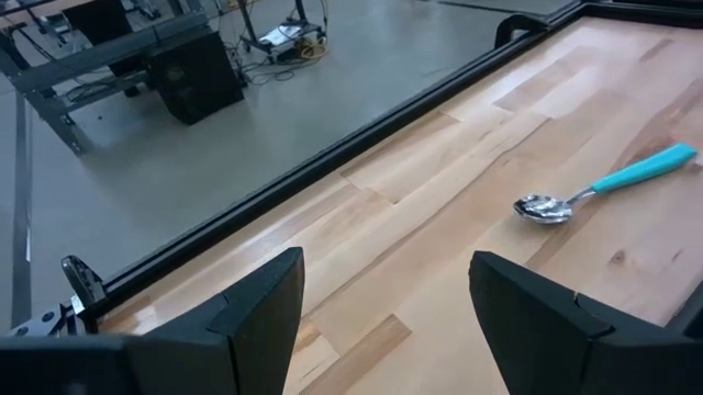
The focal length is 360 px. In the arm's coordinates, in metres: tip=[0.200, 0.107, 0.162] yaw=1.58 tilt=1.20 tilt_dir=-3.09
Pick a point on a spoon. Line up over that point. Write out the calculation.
Spoon: pixel (599, 190)
Spot straight below the gripper: below the image
Error right in the image ≈ 0.204 m
Error up in the image ≈ 0.184 m
Image right, in the arm's axes = (cos(yaw), sin(yaw)) = (cos(1.58), sin(1.58)) = (-0.009, 1.000)
Image up, in the arm's axes = (-sin(yaw), cos(yaw)) = (-1.000, -0.009)
Move = error right · image right + error up · image up = 0.204 · (-0.009, 1.000) + 0.184 · (-1.000, -0.009) = (-0.186, 0.202) m
Goal = tip + move = (0.200, 0.107) + (-0.186, 0.202) = (0.014, 0.309) m
Distance to move = √((-0.186)² + 0.202²) = 0.275 m
Already lined up (within 0.02 m)? 0.275 ≥ 0.02, so no
